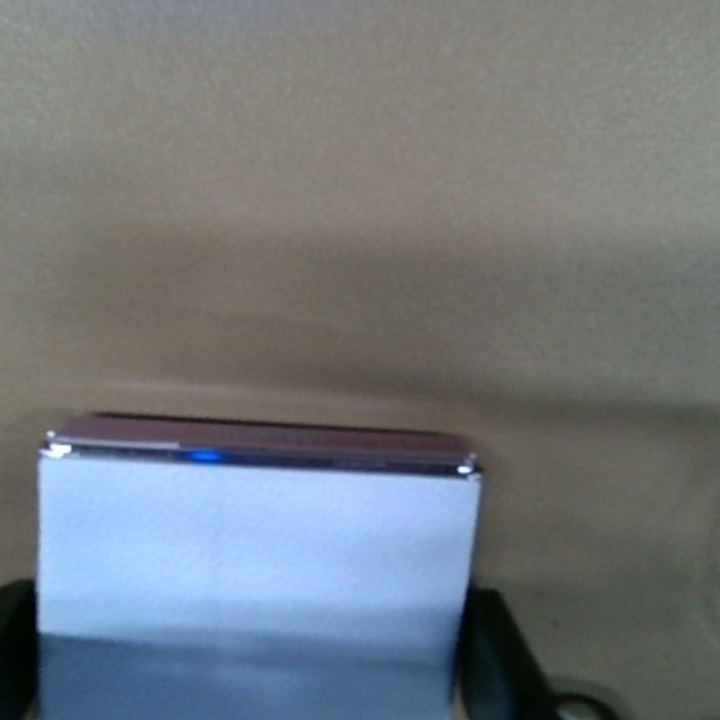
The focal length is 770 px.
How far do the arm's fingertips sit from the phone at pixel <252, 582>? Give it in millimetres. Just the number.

37

